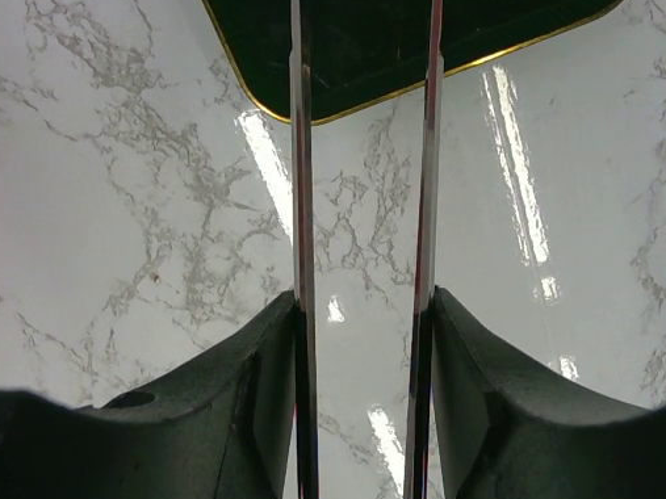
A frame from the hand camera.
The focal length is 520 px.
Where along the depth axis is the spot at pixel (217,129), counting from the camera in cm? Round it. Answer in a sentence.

Measured from the camera, the spot at pixel (217,129) is 26 centimetres away.

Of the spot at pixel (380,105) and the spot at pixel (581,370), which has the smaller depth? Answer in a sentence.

For the spot at pixel (380,105) versus the spot at pixel (581,370), closer to the camera is the spot at pixel (380,105).

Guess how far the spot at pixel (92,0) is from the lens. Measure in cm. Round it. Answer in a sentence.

The distance from the camera to the spot at pixel (92,0) is 24 centimetres.

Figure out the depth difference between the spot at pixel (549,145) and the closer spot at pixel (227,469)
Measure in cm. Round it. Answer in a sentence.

The spot at pixel (549,145) is more remote from the camera than the spot at pixel (227,469) by 18 centimetres.

